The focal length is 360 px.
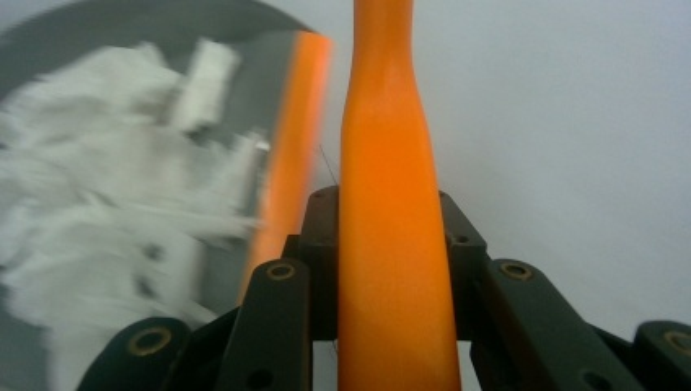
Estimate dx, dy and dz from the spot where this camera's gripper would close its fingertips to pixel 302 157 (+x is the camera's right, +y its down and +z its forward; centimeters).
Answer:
(-2.7, -2.3, 4.2)

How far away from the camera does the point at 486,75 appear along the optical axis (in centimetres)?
17.6

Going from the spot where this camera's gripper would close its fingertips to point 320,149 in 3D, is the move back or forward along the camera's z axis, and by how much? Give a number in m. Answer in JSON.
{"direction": "forward", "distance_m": 0.052}

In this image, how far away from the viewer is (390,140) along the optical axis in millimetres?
85

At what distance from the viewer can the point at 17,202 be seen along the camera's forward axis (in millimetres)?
153

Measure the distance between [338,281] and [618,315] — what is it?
0.12 metres

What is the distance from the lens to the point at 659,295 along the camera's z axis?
0.430 feet

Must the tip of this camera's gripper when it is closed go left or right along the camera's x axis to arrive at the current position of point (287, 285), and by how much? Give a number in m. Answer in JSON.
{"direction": "left", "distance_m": 0.020}

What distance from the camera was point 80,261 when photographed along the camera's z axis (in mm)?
137

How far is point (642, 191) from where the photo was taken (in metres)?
0.15

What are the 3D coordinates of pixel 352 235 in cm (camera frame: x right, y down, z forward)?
(0.2, 0.9, 7.7)

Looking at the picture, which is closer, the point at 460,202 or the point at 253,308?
the point at 253,308

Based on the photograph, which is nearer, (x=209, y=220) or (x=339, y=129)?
(x=209, y=220)

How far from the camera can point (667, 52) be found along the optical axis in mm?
175

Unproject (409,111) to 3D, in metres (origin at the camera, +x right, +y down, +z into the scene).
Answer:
(0.016, -0.021, 0.089)

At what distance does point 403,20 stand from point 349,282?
70 millimetres

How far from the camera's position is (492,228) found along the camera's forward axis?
144mm

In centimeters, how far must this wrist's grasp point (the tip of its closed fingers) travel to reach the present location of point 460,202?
5.5

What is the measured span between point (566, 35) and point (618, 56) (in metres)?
0.03

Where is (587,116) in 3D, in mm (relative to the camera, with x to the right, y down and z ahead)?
(113, -37, 164)

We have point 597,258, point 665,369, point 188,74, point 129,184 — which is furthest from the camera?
point 188,74

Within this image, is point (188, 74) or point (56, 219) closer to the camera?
point (56, 219)

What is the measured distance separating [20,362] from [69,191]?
0.07m

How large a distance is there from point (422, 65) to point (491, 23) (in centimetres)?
4.8

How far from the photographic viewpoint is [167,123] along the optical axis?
0.17 metres

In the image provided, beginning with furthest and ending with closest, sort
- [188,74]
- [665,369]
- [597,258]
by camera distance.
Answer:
[188,74]
[597,258]
[665,369]

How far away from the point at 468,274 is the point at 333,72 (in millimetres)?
135
